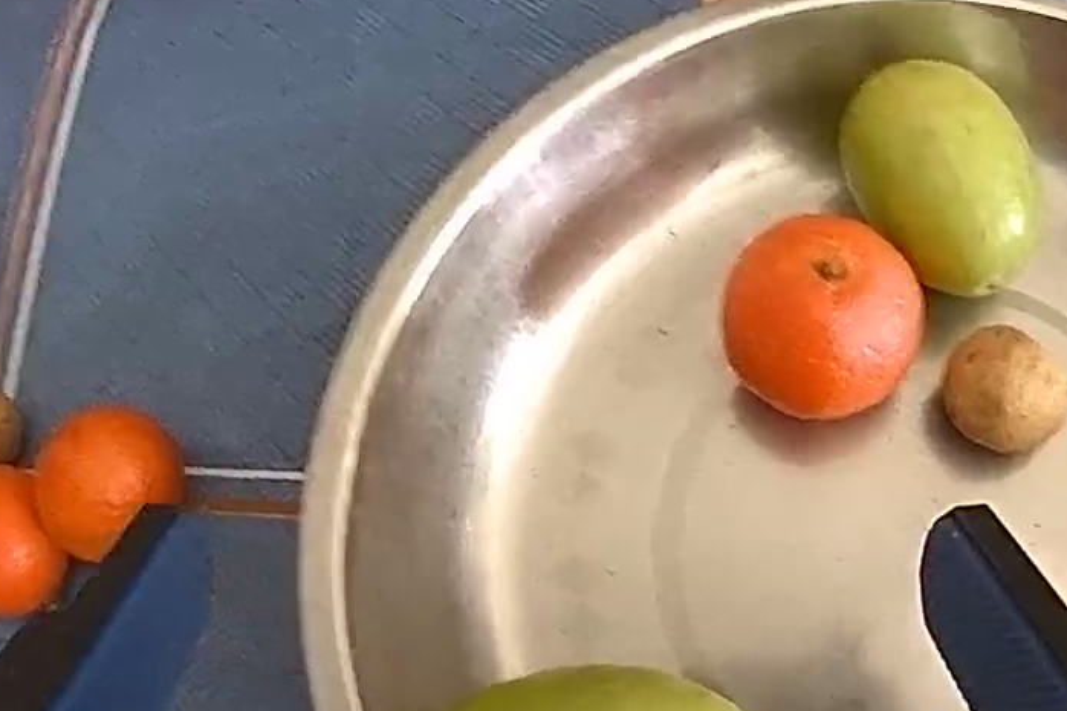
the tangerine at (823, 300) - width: 3.8 cm
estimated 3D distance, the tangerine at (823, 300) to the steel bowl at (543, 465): 6.6 cm
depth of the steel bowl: 18.9 cm
